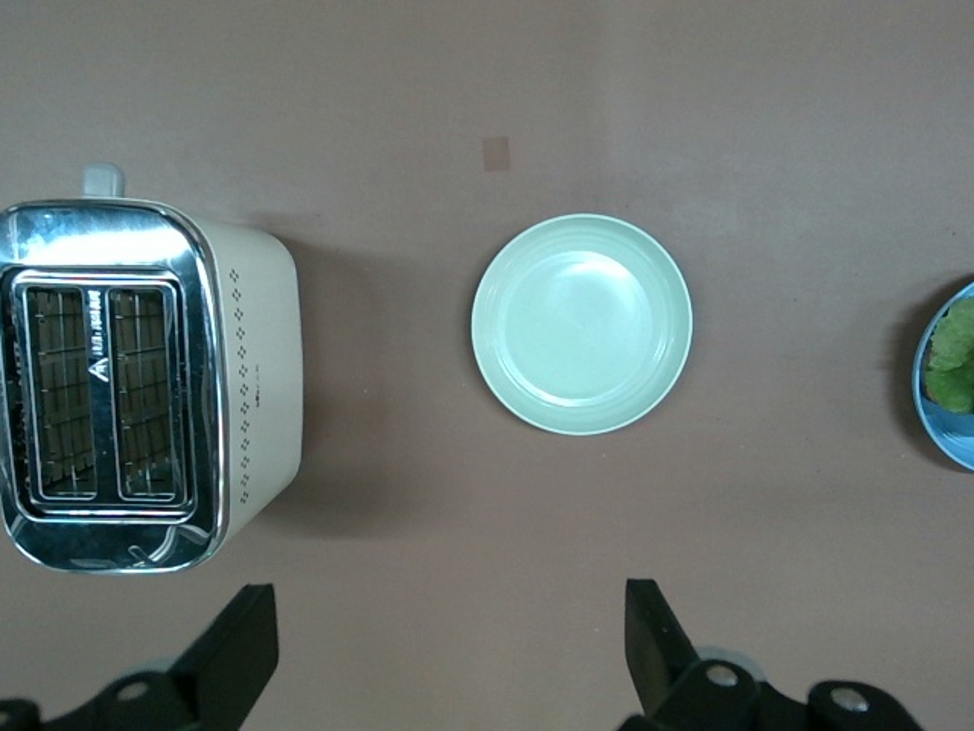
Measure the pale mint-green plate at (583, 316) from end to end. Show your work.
True span ~ 19.9 cm
Edge pixels: (582, 215), (582, 434)
Apparent span = 434 - 215 = 219 px
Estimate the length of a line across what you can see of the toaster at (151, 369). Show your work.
True span ~ 24.3 cm
Edge pixels: (151, 203), (151, 571)
Apparent span = 571 - 203 = 368 px
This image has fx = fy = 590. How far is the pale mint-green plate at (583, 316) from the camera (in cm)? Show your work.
Depth = focal length * true span / apparent span = 590 * 19.9 / 219 = 53.6 cm
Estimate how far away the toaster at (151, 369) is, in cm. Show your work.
Depth = focal length * true span / apparent span = 590 * 24.3 / 368 = 39.0 cm
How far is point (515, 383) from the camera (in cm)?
54.8
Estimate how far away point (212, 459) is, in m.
0.387
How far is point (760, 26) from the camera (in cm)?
52.1
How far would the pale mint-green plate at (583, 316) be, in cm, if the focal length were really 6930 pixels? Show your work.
Depth = focal length * true span / apparent span = 6930 * 19.9 / 219 = 629.7 cm
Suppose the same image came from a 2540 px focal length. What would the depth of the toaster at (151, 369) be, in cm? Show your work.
Depth = focal length * true span / apparent span = 2540 * 24.3 / 368 = 167.7 cm
